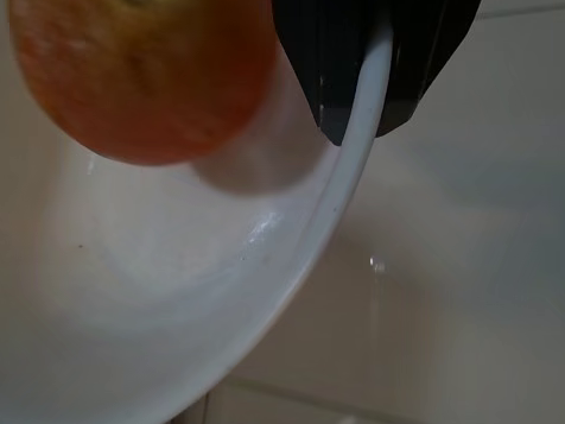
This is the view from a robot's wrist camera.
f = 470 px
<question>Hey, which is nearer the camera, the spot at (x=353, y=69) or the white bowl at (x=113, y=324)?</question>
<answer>the spot at (x=353, y=69)</answer>
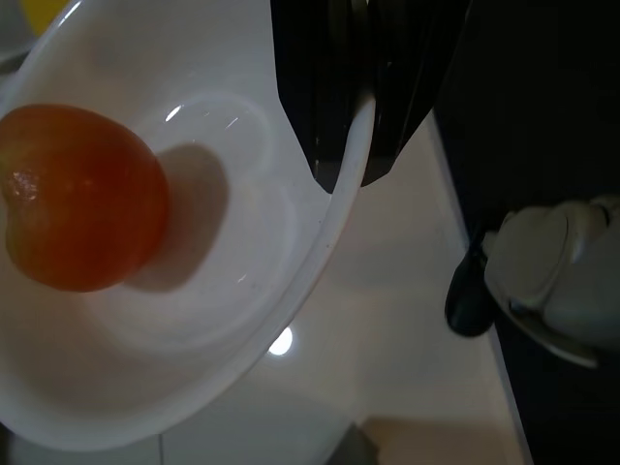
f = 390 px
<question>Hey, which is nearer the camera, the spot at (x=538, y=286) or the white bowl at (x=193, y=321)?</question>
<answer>the white bowl at (x=193, y=321)</answer>
